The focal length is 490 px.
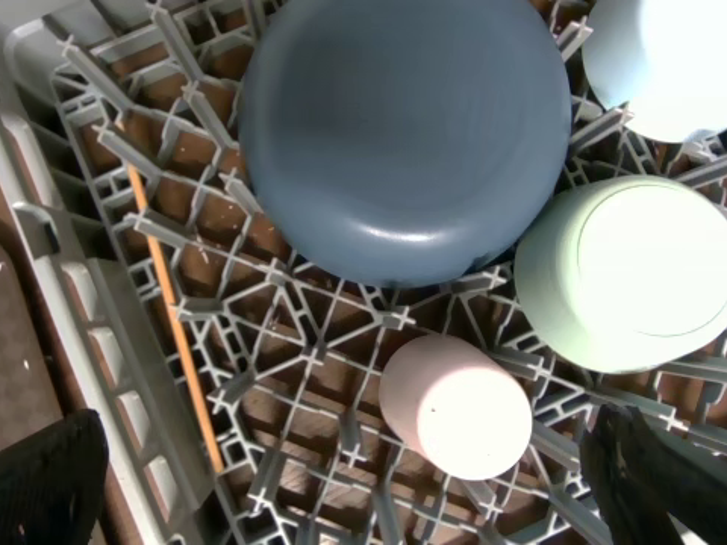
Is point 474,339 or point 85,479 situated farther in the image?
point 474,339

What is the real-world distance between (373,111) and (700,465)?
217 mm

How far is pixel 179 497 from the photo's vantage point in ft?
0.893

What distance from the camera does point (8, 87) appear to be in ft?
0.921

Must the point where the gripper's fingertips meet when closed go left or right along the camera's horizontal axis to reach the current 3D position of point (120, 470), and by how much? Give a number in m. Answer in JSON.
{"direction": "left", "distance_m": 0.116}

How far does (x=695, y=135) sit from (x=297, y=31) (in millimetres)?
259

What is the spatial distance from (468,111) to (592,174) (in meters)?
0.145

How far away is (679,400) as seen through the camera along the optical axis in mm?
355

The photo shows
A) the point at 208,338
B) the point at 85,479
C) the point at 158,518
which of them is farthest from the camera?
the point at 208,338

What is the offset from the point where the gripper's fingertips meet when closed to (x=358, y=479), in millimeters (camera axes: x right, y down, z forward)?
(1, 108, 243)

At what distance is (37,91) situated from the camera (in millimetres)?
314

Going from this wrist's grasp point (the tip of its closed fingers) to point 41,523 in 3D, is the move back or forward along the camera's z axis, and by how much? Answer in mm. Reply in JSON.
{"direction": "back", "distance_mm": 17}

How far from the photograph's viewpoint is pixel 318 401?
1.111ft

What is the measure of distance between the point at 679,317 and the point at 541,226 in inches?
3.35

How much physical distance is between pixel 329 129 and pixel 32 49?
0.709 ft

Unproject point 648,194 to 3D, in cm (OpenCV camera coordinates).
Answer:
(15.2, -4.2, 26.9)

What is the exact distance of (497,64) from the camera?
0.258m

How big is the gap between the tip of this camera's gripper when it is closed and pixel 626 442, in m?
0.051

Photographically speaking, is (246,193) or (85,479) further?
(246,193)

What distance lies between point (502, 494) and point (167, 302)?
257 mm

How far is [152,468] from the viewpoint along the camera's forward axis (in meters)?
0.262

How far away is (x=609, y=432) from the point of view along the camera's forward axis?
9.2 cm

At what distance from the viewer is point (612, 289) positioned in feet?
0.858

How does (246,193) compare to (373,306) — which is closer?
(246,193)

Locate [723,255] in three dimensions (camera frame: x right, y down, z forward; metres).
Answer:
(0.188, -0.009, 0.265)

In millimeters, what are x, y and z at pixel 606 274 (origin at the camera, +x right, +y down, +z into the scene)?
(127, 1, 263)

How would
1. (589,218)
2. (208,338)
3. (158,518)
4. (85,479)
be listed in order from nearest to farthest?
(85,479) → (158,518) → (589,218) → (208,338)
